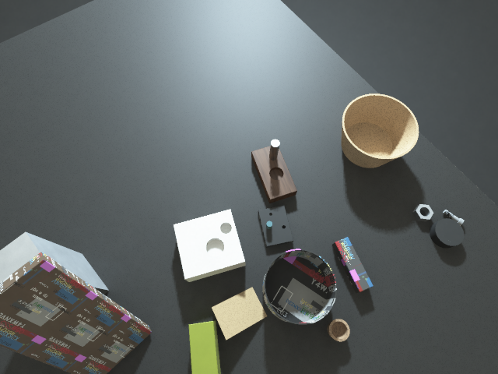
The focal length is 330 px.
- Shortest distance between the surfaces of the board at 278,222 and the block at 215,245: 4.1cm
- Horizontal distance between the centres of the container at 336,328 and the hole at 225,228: 22.3cm
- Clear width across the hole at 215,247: 2.8cm
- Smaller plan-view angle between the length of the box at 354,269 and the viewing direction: 23 degrees
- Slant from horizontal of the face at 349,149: 77 degrees
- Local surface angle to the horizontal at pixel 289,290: 0 degrees
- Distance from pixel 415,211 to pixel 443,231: 5.0cm
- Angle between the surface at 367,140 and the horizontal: 0 degrees
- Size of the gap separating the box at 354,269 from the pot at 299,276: 3.4cm
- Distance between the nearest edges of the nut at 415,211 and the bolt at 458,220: 2.1cm
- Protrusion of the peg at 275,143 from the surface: 4.9cm
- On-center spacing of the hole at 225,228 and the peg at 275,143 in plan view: 15.6cm
